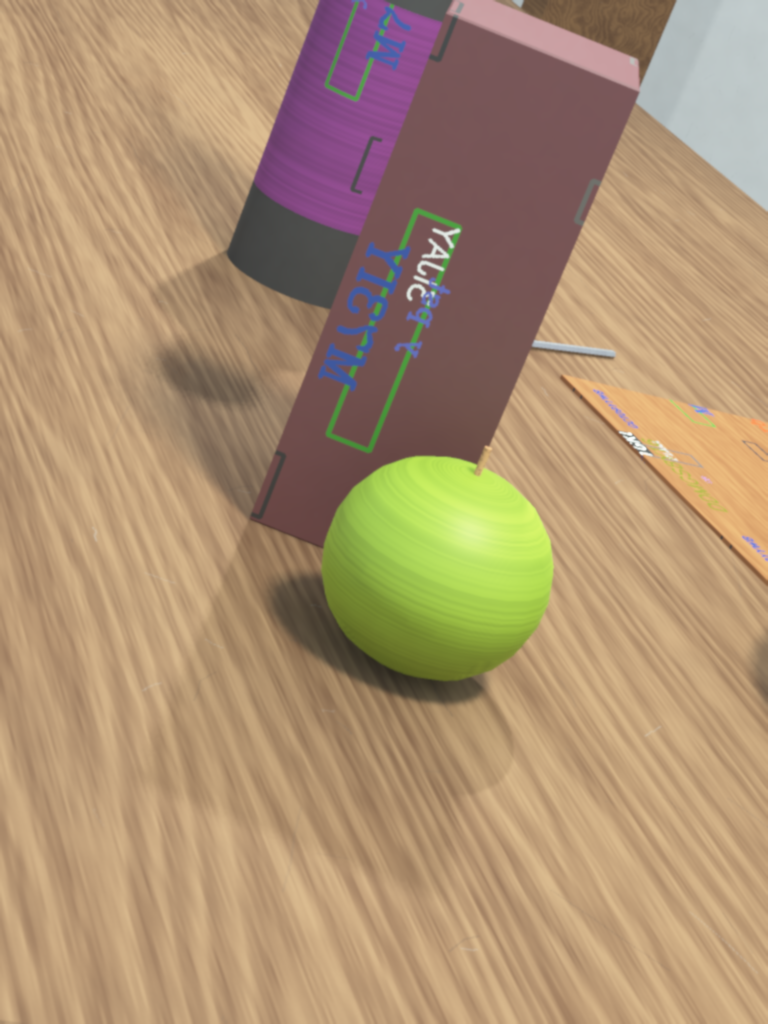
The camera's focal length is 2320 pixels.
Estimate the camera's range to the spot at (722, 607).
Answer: about 962 mm
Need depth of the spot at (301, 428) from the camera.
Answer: about 842 mm
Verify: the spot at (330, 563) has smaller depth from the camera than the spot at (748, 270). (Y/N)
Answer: Y
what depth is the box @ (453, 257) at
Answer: about 816 mm
